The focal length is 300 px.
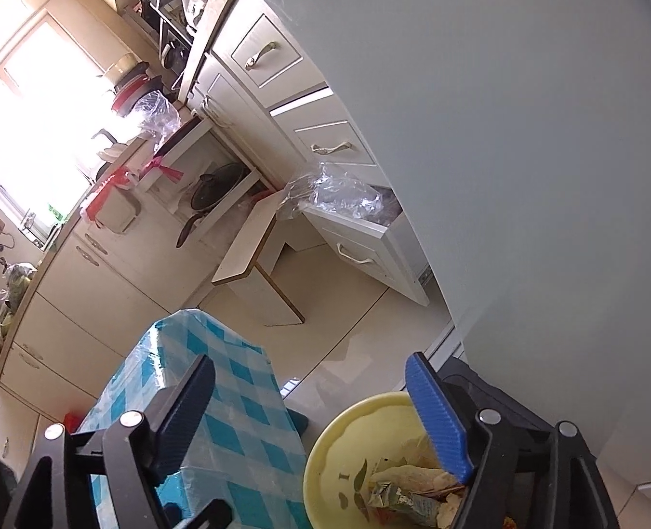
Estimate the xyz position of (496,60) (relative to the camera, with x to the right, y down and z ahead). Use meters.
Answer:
(0.074, -0.088, 0.089)

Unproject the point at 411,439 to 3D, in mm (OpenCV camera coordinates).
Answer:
(126, 245, 356)

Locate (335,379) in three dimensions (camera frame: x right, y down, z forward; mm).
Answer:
(27, 284, 697)

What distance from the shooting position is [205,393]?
0.094 metres

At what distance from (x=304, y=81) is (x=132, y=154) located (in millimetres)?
988

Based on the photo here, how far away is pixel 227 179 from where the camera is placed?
1091 millimetres

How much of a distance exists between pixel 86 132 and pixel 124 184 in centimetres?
82.5

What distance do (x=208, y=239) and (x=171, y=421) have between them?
3.583ft

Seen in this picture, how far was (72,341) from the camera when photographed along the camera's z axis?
104.3cm

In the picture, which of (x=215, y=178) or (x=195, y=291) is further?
(x=195, y=291)

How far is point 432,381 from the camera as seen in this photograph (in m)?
0.090

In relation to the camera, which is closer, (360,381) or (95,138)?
(360,381)

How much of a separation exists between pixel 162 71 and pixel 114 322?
4.559 ft

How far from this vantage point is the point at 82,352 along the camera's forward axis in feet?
3.565

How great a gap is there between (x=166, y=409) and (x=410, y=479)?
1.332ft

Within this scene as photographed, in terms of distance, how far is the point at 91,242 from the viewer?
1.004 m

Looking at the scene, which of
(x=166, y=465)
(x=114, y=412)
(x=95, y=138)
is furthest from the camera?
(x=95, y=138)

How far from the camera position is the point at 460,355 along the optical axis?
559 mm

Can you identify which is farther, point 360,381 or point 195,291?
point 195,291

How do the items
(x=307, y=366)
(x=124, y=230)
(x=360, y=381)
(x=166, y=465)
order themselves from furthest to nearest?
1. (x=124, y=230)
2. (x=307, y=366)
3. (x=360, y=381)
4. (x=166, y=465)

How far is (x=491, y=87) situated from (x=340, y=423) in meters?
0.381

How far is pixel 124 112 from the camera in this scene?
1112mm

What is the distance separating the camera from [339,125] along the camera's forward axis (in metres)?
0.468
